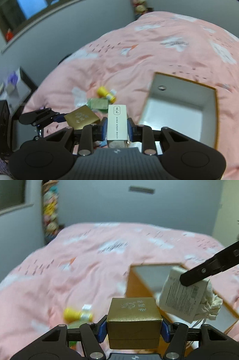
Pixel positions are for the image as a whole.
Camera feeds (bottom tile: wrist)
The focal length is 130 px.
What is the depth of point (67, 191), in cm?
138.3
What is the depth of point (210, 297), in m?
0.169
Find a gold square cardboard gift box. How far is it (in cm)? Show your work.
Location: (133, 321)
Endpoints: (106, 323), (161, 323)
Apparent size = 161 - 106 = 55 px
True size ≈ 5.3 cm
Distance = focal length · true size / apparent size = 130 · 5.3 / 55 = 12.5 cm
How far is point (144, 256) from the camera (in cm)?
64.9
